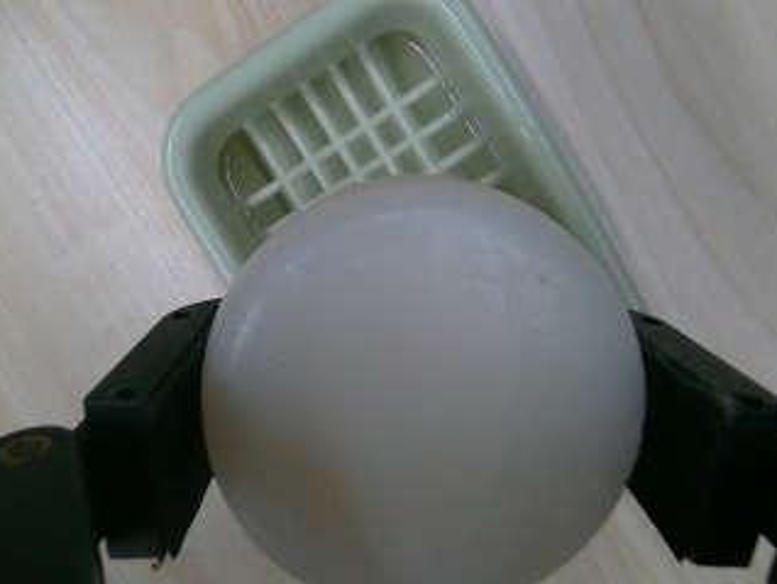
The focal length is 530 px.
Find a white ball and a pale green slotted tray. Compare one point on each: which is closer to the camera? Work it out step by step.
White ball: pixel (423, 404), depth ≈ 7.3 cm
Pale green slotted tray: pixel (377, 94), depth ≈ 13.9 cm
Depths: 7.3 < 13.9
Answer: white ball
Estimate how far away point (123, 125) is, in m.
0.16
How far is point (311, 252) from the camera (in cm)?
7.2
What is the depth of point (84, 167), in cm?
16.3
